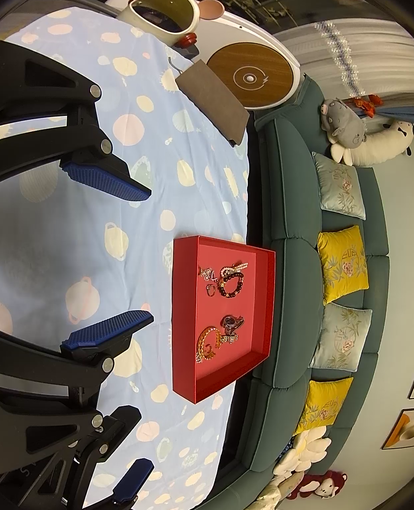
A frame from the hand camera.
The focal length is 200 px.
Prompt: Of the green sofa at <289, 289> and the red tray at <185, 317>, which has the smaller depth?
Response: red tray

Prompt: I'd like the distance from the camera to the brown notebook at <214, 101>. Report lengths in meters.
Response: 0.353

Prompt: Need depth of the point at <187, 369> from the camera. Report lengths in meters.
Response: 0.250

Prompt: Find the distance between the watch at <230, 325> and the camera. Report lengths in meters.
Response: 0.357

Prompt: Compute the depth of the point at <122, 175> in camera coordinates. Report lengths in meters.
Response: 0.087

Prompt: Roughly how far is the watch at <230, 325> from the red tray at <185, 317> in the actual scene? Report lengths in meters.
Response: 0.129

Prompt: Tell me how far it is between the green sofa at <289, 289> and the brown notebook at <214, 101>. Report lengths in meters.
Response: 0.747

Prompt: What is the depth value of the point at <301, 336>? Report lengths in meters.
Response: 0.820

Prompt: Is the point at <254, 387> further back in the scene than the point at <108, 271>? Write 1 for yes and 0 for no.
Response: 1

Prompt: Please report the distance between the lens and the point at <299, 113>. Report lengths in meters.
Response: 0.893

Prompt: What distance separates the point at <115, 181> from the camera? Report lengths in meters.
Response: 0.085

